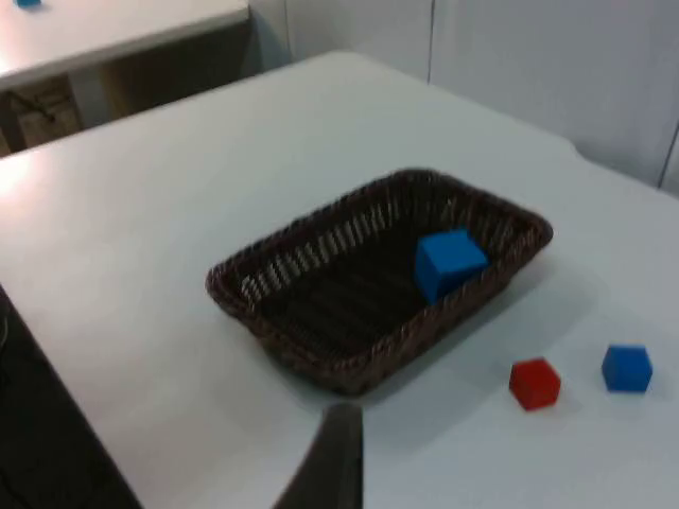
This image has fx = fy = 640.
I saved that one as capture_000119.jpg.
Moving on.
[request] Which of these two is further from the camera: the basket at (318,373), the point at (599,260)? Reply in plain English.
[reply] Between the basket at (318,373) and the point at (599,260), the one lying at greater depth is the point at (599,260).
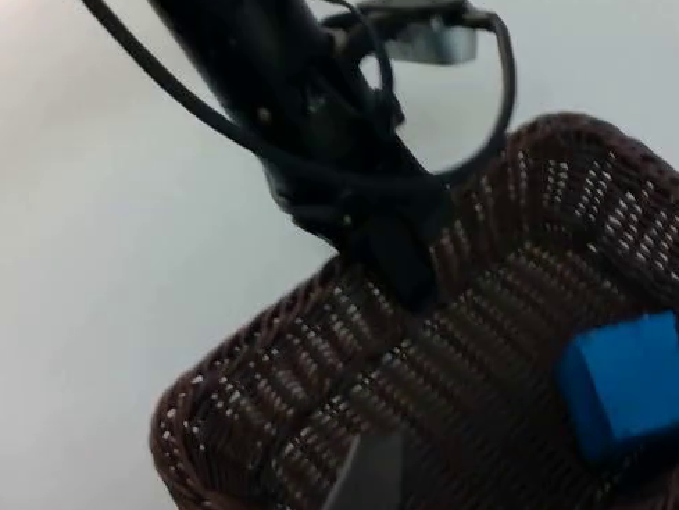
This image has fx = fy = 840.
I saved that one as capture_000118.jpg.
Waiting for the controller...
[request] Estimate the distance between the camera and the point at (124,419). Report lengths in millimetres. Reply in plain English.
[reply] From the lens, the point at (124,419) is about 469 millimeters away.
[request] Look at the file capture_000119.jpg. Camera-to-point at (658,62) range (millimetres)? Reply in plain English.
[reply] The point at (658,62) sits 745 millimeters from the camera.
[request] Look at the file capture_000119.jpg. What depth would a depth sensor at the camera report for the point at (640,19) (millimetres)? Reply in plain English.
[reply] The z-distance from the camera to the point at (640,19) is 739 millimeters.
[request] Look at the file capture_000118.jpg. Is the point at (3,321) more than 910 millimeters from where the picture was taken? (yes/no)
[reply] no
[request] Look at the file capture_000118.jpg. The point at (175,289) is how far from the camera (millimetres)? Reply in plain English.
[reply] The point at (175,289) has a depth from the camera of 511 millimeters.
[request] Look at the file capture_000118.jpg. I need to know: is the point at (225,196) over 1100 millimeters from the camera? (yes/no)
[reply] no
